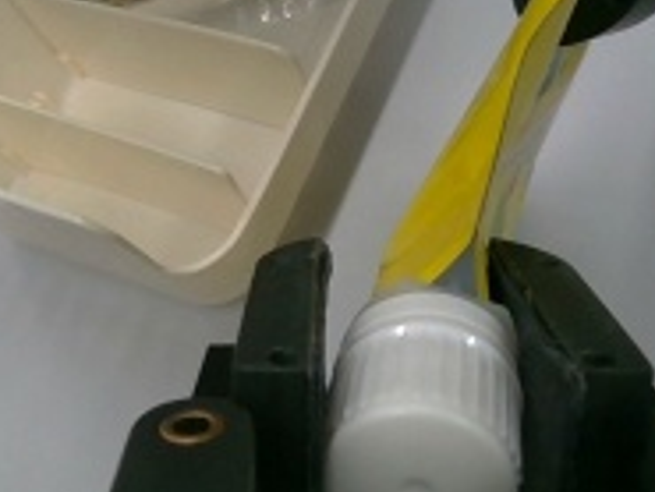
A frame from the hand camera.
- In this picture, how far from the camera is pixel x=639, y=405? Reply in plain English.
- Looks like 3.0 inches.
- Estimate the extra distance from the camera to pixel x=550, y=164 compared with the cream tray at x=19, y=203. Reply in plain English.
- I'd say 2.9 inches.
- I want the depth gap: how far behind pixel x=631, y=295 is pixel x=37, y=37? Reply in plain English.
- 2.1 inches, approximately.
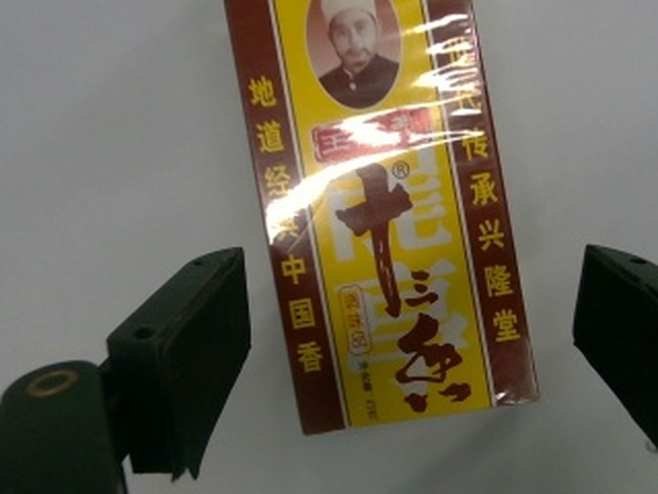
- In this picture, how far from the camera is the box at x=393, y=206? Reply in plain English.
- Looks like 4.2 inches.
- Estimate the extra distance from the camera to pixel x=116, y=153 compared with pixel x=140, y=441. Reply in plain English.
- I'd say 2.9 inches.
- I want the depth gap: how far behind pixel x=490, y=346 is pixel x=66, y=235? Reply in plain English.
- 1.6 inches, approximately.
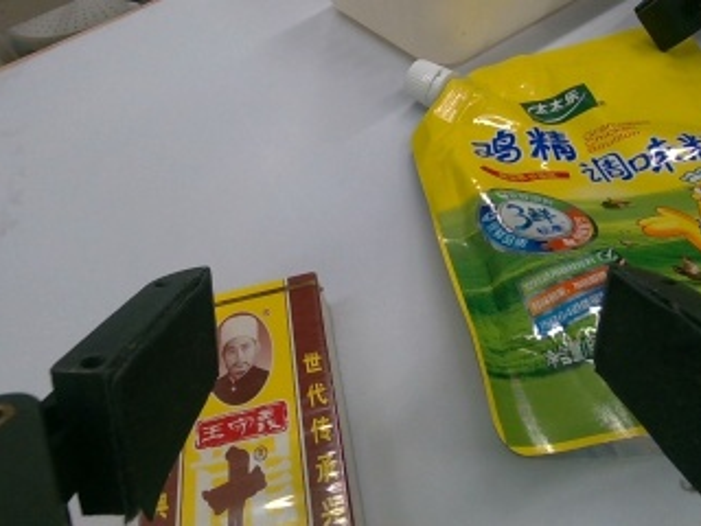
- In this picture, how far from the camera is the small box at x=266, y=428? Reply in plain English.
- Looks like 5.5 inches.
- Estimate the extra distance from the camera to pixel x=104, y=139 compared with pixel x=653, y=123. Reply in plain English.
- I'd say 3.2 inches.
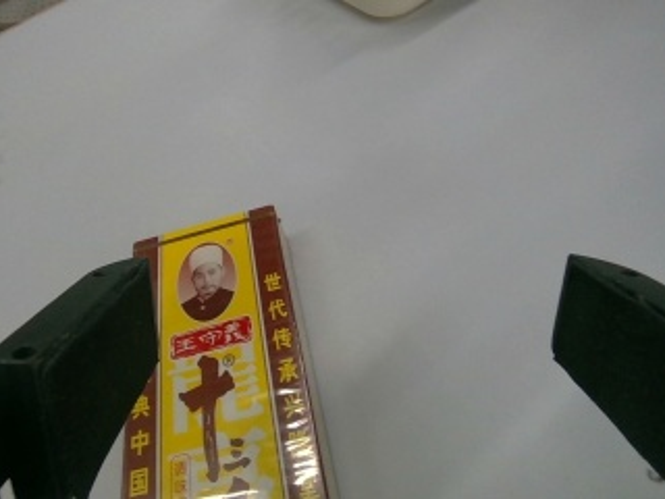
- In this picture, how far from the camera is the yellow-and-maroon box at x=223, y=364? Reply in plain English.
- Looks like 5.6 inches.
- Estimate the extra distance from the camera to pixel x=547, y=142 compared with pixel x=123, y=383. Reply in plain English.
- I'd say 5.0 inches.
